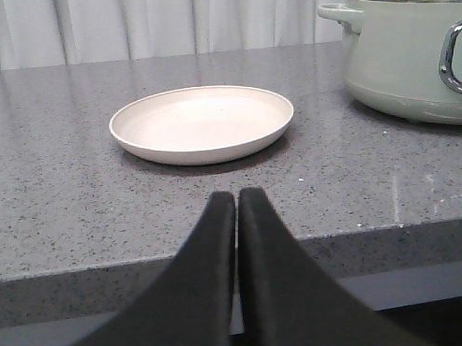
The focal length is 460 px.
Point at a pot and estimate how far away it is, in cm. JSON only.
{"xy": [453, 61], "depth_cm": 43.0}
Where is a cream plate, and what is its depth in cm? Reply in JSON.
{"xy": [206, 124], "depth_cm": 52.5}
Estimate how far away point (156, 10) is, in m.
0.881
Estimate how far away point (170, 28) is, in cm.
90.1
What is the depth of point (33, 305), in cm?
31.3
